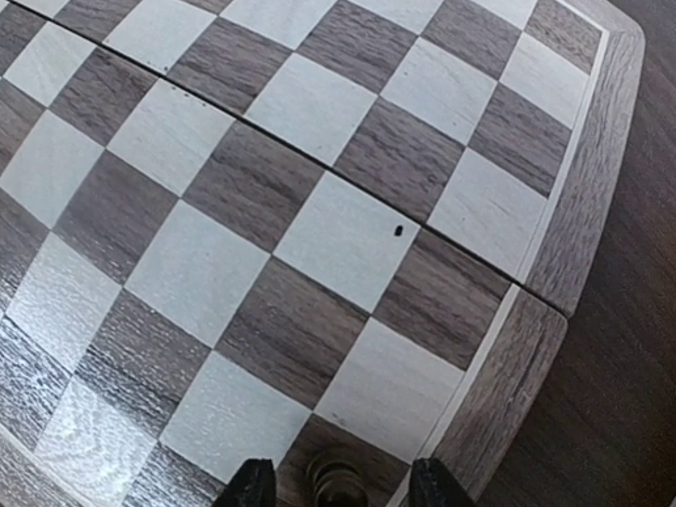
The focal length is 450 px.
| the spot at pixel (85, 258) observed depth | 11.2 centimeters |
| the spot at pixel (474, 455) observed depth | 11.1 centimeters |
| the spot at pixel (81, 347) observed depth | 10.8 centimeters |
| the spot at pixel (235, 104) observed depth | 12.4 centimeters |
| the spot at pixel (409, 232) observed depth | 12.1 centimeters |
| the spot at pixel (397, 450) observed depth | 11.0 centimeters |
